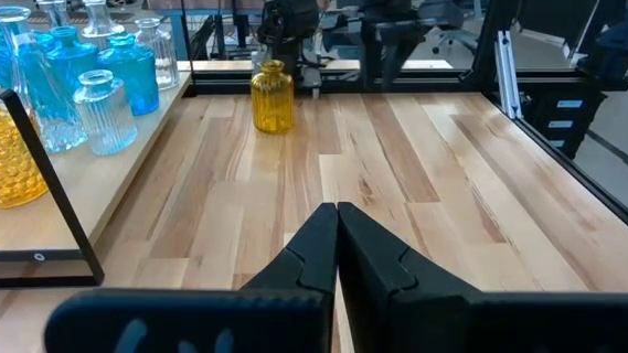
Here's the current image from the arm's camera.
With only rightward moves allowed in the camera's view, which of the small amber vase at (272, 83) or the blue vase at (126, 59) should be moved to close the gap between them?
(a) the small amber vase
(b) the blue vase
b
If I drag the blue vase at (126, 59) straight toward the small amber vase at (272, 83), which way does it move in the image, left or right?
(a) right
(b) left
a
